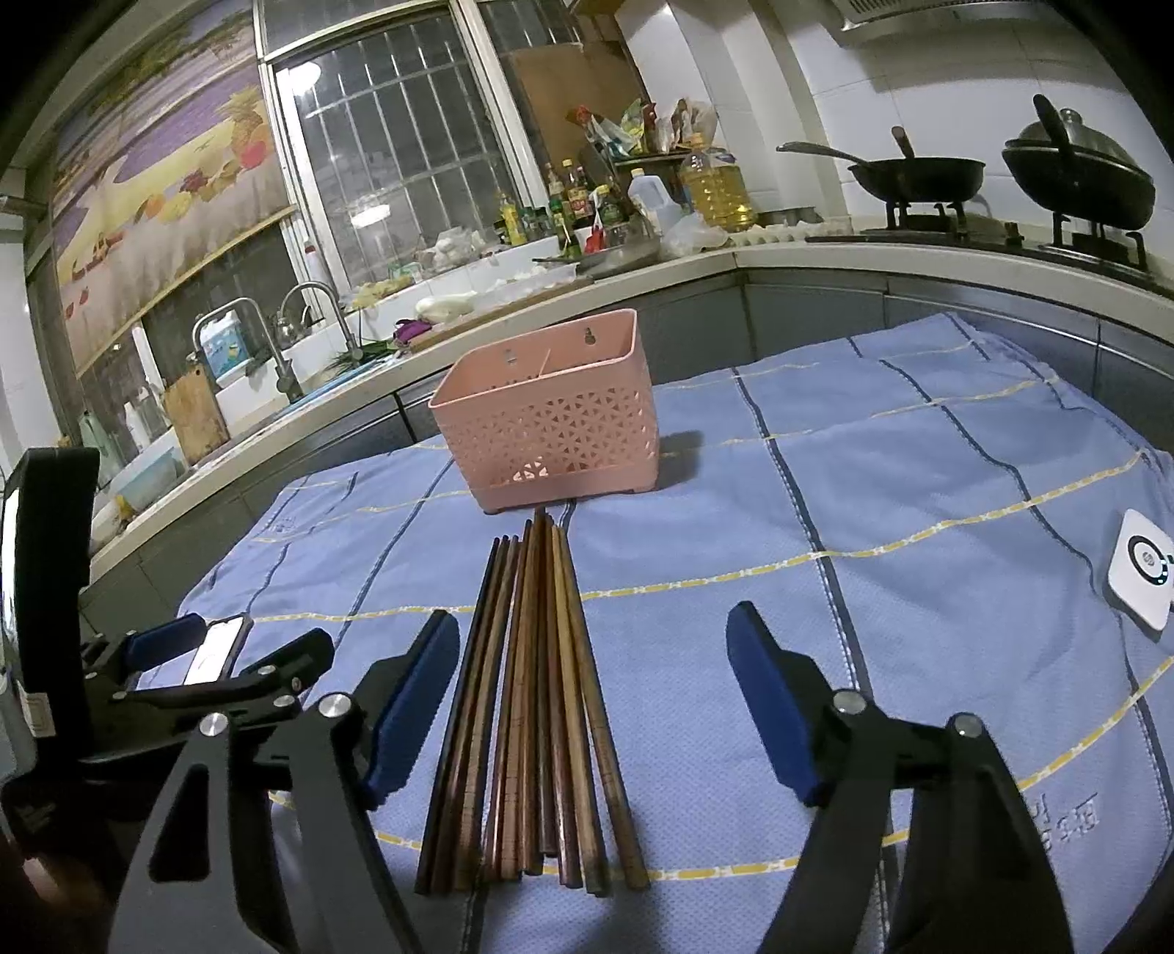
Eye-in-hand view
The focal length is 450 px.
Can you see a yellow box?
No
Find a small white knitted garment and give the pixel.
Can't see any small white knitted garment
